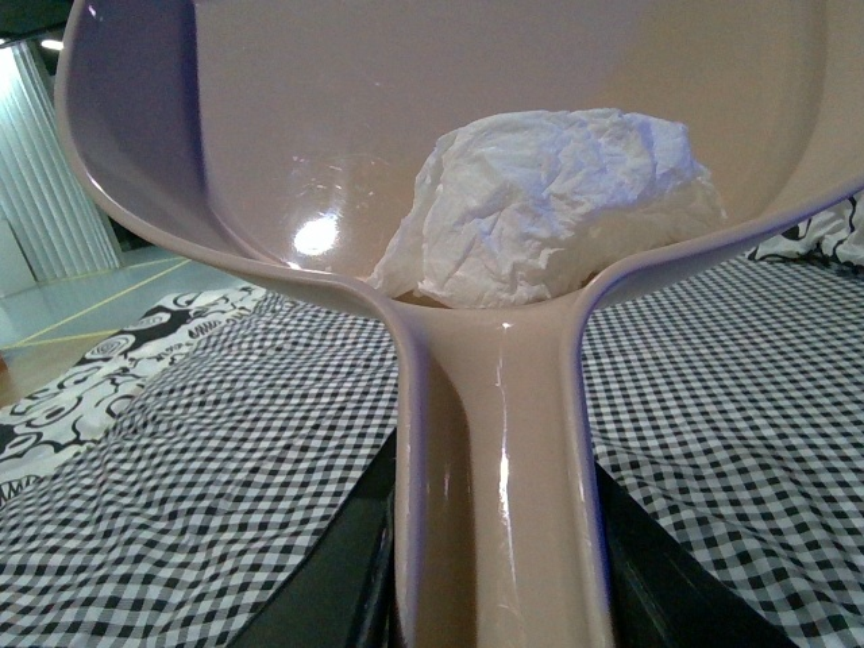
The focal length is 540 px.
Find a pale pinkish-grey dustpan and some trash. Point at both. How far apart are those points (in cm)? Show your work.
Pale pinkish-grey dustpan: pixel (269, 120), depth ≈ 19.2 cm
Trash: pixel (554, 209), depth ≈ 11.3 cm
Offset in the image plane ≈ 9.8 cm
Depth offset = 19.2 − 11.3 = 7.9 cm
Distance = √(offset in the image plane² + depth offset²) = √(9.8² + 7.9²) = 12.6 cm
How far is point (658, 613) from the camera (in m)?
0.066
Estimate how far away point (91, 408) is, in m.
1.006
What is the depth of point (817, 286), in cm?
90.1
